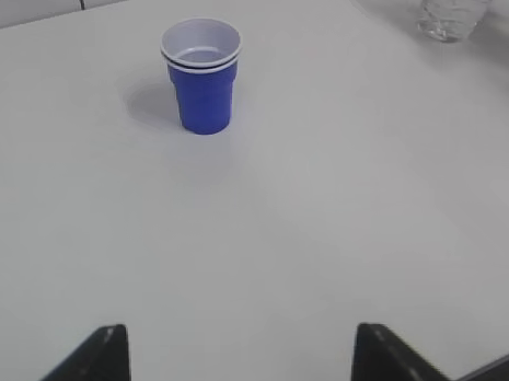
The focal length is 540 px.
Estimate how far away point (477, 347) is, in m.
0.379
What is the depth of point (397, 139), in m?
0.518
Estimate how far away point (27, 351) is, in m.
0.383
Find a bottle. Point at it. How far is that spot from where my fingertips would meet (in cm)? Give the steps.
Where the fingertips would meet: pixel (240, 364), depth ≈ 12.0 cm
Bottle: pixel (454, 1), depth ≈ 58.3 cm
Ahead = object depth - fingertip depth = 58.3 - 12.0 = 46.3 cm
Right of the fingertips ≈ 23.8 cm
Down from the fingertips ≈ -26.9 cm
Total distance = √(ahead² + right² + down²) = √(46.3² + 23.8² + (-26.9)²) = 58.6 cm
